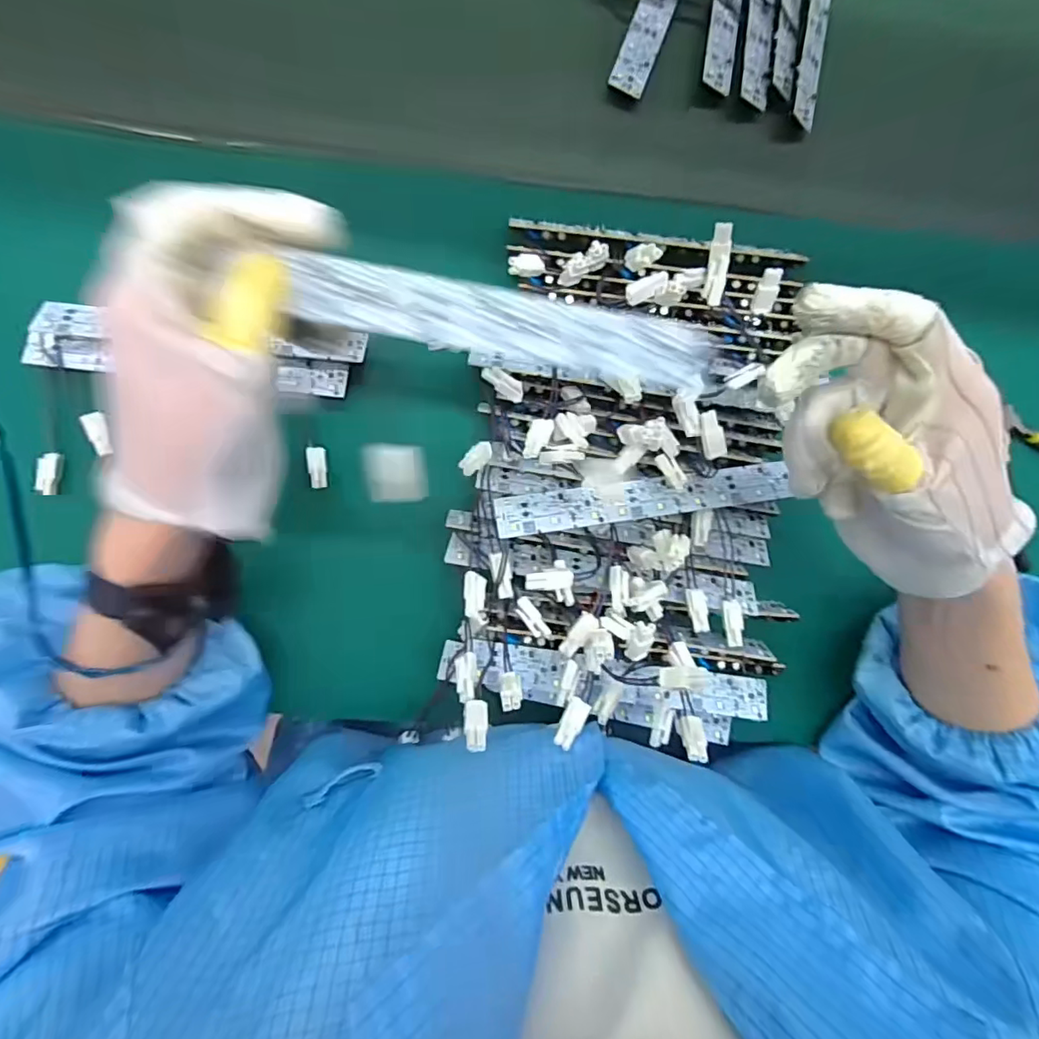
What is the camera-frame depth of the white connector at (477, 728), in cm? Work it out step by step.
Edge pixels: (475, 699), (476, 752)
Physical span parallel to the image plane ≈ 2.5 cm
Span in pixels = √((476 - 475)² + (752 - 699)²) = 53 px
Focal length ≈ 530 px
Depth = focal length × physical span / span in pixels = 530 × 2.5 / 53 = 25.0 cm
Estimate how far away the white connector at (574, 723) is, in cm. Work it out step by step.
Edge pixels: (583, 700), (559, 747)
Physical span parallel to the image plane ≈ 2.6 cm
Span in pixels = √((583 - 559)² + (747 - 700)²) = 53 px
Depth = focal length × physical span / span in pixels = 530 × 2.6 / 53 = 26.0 cm
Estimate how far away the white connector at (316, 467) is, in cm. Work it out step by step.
Edge pixels: (315, 445), (319, 489)
Physical span parallel to the image plane ≈ 2.8 cm
Span in pixels = √((319 - 315)² + (489 - 445)²) = 44 px
Depth = focal length × physical span / span in pixels = 530 × 2.8 / 44 = 33.7 cm
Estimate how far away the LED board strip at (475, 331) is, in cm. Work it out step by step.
Edge pixels: (289, 287), (711, 367)
Physical span parallel to the image plane ≈ 16.9 cm
Span in pixels = √((711 - 289)² + (367 - 287)²) = 430 px
Depth = focal length × physical span / span in pixels = 530 × 16.9 / 430 = 20.8 cm
